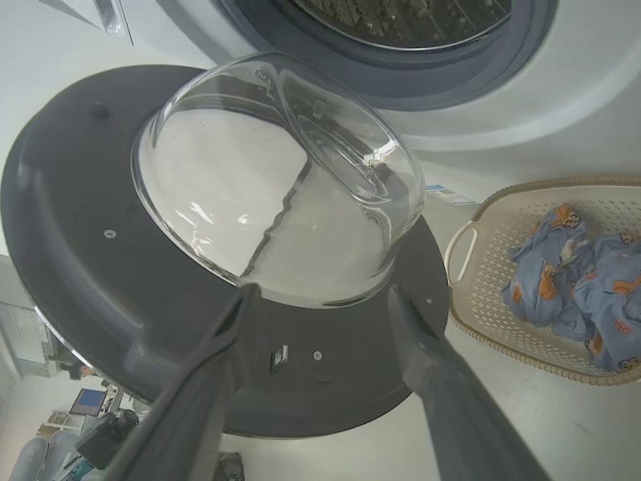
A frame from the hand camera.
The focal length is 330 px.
Distance of the spot at pixel [603, 284] from the lens?
0.347m
How far is the spot at pixel [575, 180] from me, looking through this camera?
0.410m
what's the gap in depth from the spot at pixel [506, 106] to the spot at pixel [324, 53]
0.069m
Which is nearer in depth, the spot at pixel [588, 108] or the spot at pixel [587, 366]?
the spot at pixel [588, 108]
